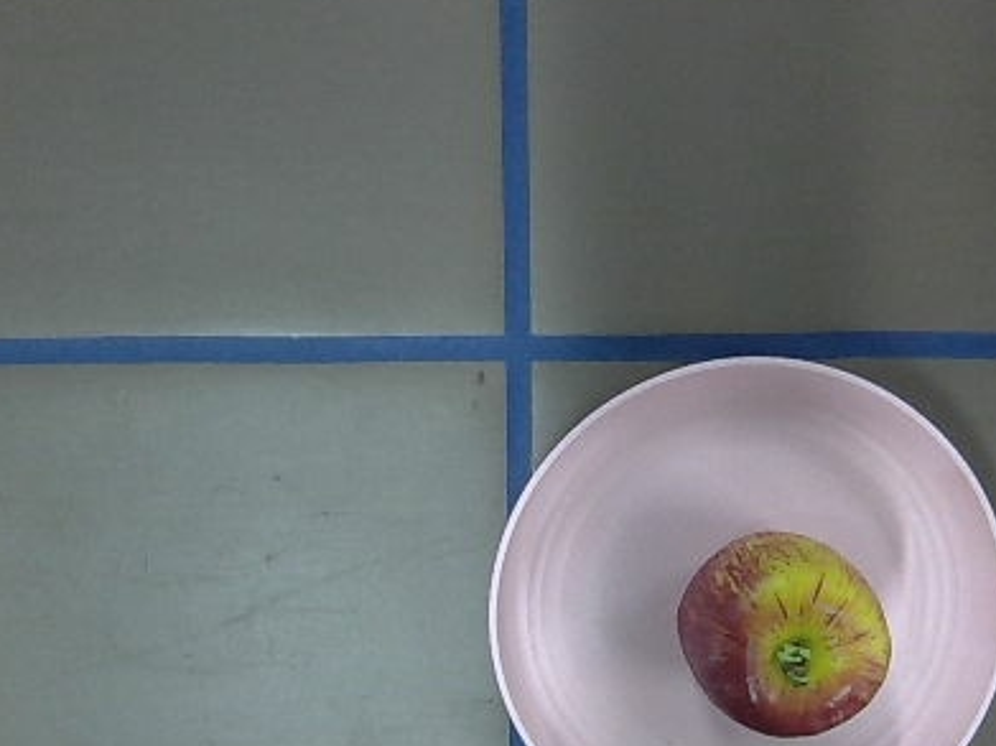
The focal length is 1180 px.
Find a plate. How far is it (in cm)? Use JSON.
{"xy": [610, 660], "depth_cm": 47.8}
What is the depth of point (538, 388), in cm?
46.3
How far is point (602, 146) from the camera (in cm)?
44.5
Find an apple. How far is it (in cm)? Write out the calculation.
Position in the image: (785, 635)
Endpoints: (718, 552), (850, 717)
Span in pixels = sqrt((850 - 718)**2 + (717 - 552)**2) = 211 px
Real span ~ 7.4 cm
Depth = focal length * real span / span in pixels = 1180 * 7.4 / 211 = 41.4 cm
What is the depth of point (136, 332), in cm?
46.0
